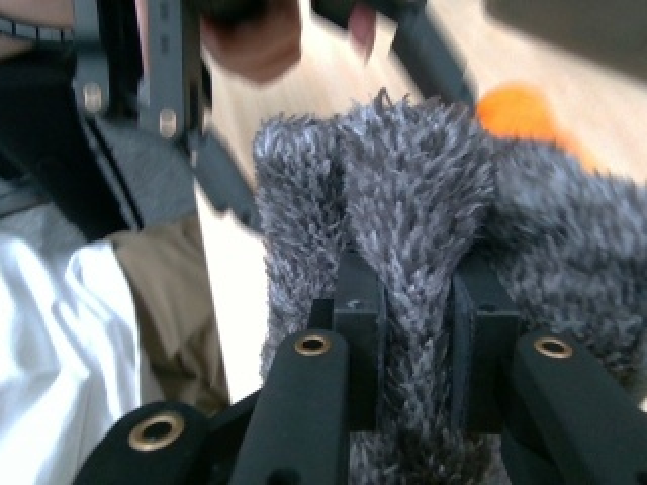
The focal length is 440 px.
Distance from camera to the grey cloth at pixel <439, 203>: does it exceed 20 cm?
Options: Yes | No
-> No
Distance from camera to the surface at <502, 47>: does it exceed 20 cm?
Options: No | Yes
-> Yes
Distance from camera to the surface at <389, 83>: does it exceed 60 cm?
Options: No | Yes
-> No
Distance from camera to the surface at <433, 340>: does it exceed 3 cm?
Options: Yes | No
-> Yes
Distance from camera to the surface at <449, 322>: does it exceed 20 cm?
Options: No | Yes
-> No
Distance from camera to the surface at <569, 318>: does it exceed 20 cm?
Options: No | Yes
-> No
